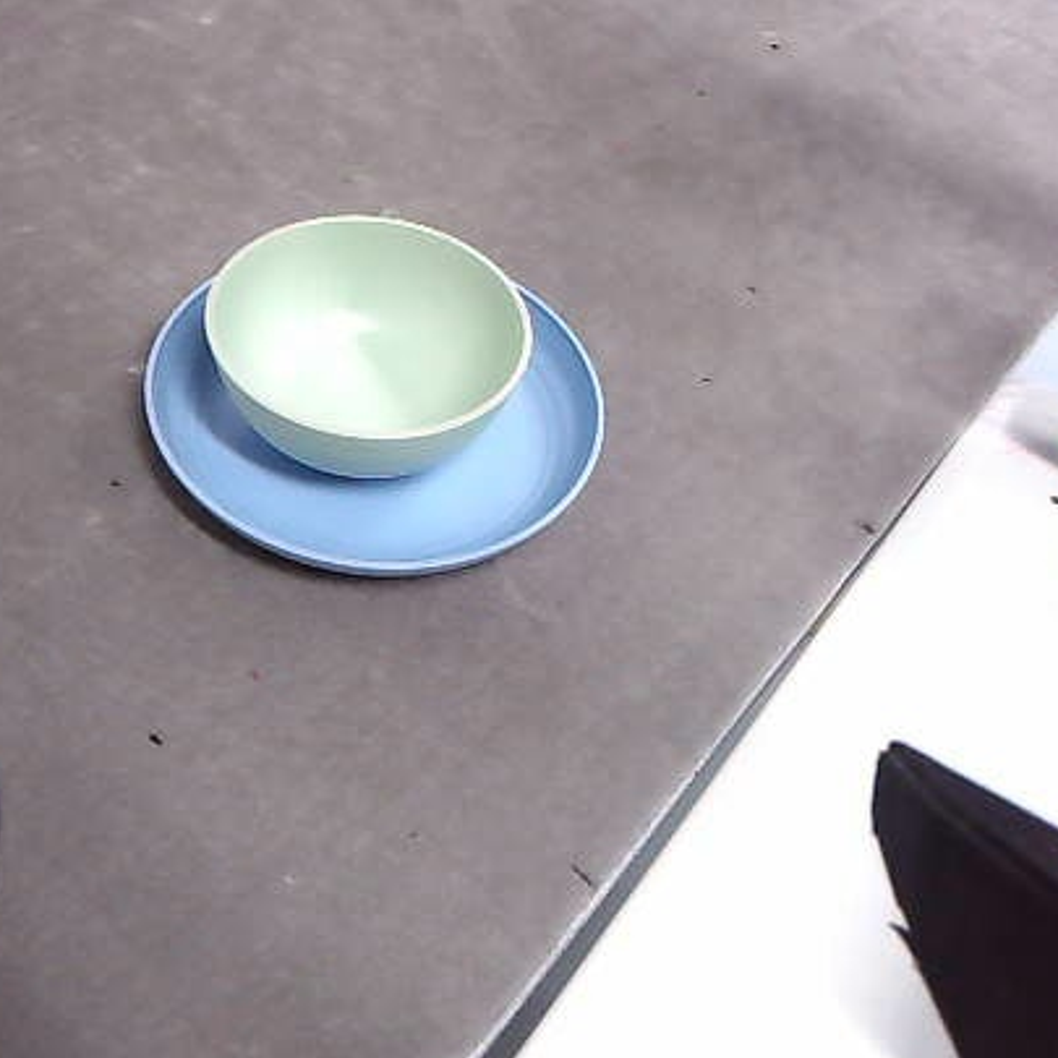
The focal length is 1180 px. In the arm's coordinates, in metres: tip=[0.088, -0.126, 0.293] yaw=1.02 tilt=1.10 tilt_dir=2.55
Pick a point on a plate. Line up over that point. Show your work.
Plate: pixel (539, 458)
Spot straight below the gripper: below the image
Error right in the image ≈ 0.065 m
Error up in the image ≈ 0.307 m
Image right, in the arm's axes = (cos(yaw), sin(yaw)) = (cos(1.02), sin(1.02)) = (0.523, 0.852)
Image up, in the arm's axes = (-sin(yaw), cos(yaw)) = (-0.852, 0.523)
Move = error right × image right + error up × image up = 0.065 × (0.523, 0.852) + 0.307 × (-0.852, 0.523) = (-0.228, 0.216) m
New position = tip + move = (0.088, -0.126) + (-0.228, 0.216) = (-0.140, 0.090) m
Length of the move = √((-0.228)² + 0.216²) = 0.314 m
Lined up already (within 0.02 m)? 0.314 ≥ 0.02, so no
